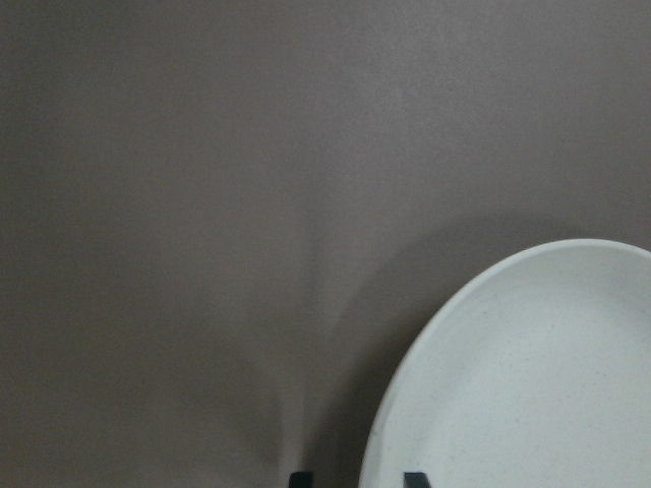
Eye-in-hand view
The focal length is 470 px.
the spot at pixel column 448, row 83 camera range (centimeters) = 20.5
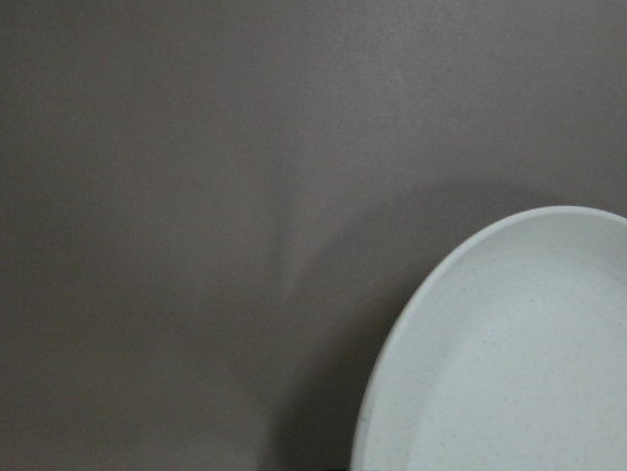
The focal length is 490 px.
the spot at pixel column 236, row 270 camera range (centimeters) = 18.1
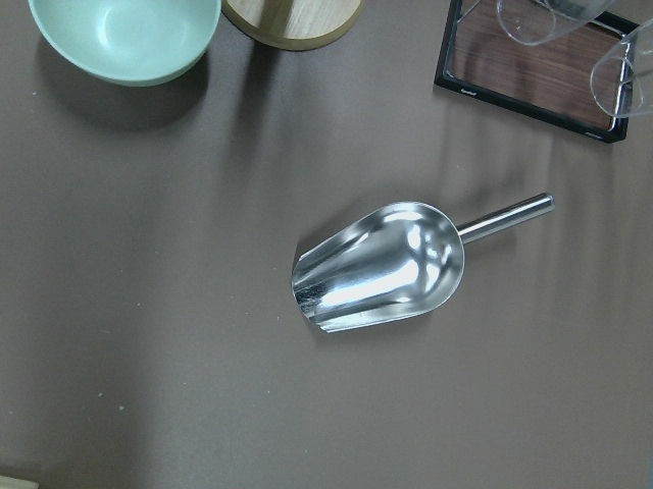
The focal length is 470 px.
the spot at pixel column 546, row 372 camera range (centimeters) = 46.5
